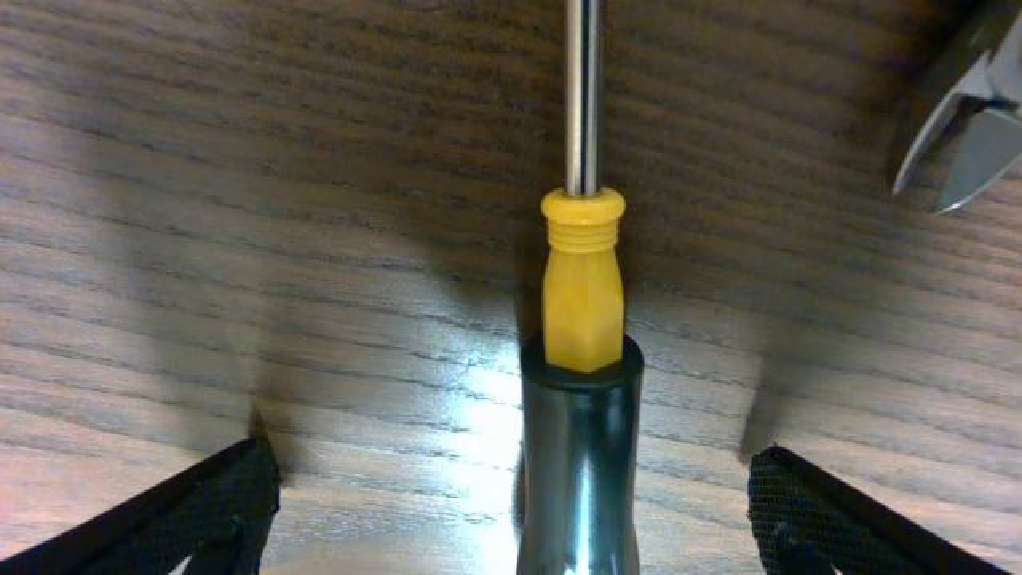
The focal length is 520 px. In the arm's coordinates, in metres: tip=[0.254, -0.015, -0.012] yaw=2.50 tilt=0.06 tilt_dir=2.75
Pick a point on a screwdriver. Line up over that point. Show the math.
Screwdriver: at (583, 361)
Going straight down, the gripper lands at: (508, 460)
Gap right in the picture ~ 0.011 m
Gap up in the picture ~ 0.031 m
Picture right, in the arm's axes = (cos(yaw), sin(yaw)) = (cos(2.50), sin(2.50)) = (-0.801, 0.598)
Picture up, in the arm's axes = (-sin(yaw), cos(yaw)) = (-0.598, -0.801)
Move = gap right * picture right + gap up * picture up = 0.011 * (-0.801, 0.598) + 0.031 * (-0.598, -0.801) = (-0.027, -0.018) m
Target = tip + move = (0.254, -0.015) + (-0.027, -0.018) = (0.227, -0.033) m
Distance to move = sqrt((-0.027)**2 + (-0.018)**2) = 0.032 m
Lined up before moving (within 0.02 m)? 0.032 >= 0.02, so no
